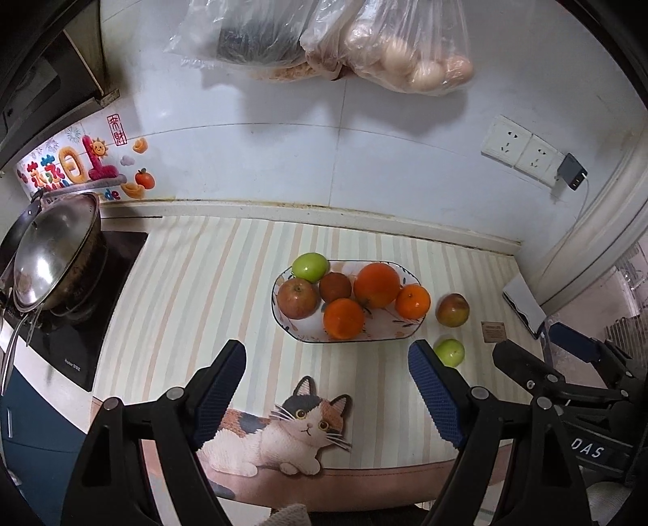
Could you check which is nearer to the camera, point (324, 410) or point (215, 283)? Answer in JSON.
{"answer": "point (324, 410)"}
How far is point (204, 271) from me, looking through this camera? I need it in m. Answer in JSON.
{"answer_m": 0.459}
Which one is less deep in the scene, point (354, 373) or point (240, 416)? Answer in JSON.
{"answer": "point (240, 416)"}
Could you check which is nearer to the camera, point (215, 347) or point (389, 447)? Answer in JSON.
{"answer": "point (389, 447)"}
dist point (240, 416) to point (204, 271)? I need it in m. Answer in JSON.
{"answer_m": 0.285}
